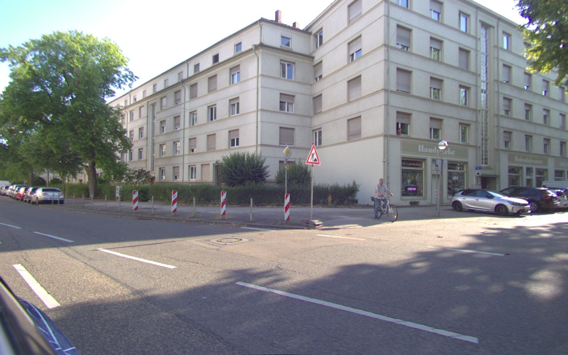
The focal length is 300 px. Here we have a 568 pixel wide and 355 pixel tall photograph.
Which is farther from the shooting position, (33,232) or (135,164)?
(135,164)

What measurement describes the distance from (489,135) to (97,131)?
35.9 metres

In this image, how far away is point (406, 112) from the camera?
68.8 ft

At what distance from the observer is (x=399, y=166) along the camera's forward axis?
20.5 meters

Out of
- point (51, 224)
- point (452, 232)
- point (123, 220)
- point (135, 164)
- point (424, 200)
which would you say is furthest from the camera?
point (135, 164)

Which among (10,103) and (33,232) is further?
(10,103)

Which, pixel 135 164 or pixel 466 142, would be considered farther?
pixel 135 164

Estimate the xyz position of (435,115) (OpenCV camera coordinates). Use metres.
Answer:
(11.86, -4.50, 22.45)

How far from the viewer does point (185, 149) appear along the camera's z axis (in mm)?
34212

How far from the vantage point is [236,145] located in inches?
1117

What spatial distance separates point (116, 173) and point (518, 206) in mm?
34055

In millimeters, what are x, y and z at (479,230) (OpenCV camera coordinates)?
(6559, 1723, 9697)

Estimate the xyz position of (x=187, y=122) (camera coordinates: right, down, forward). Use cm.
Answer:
(-1071, -605, 3415)

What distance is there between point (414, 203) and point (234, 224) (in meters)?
15.4

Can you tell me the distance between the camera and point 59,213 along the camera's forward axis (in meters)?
17.8

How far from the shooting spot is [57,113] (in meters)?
28.4

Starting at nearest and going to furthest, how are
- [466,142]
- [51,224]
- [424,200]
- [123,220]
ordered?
[51,224], [123,220], [424,200], [466,142]

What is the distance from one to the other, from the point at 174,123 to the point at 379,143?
26118 millimetres

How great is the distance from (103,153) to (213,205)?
1744 cm

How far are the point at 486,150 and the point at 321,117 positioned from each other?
15.0 m

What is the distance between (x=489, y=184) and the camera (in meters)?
26.0

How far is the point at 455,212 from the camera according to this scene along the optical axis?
17.7 m

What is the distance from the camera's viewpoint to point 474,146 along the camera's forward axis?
24.4 metres
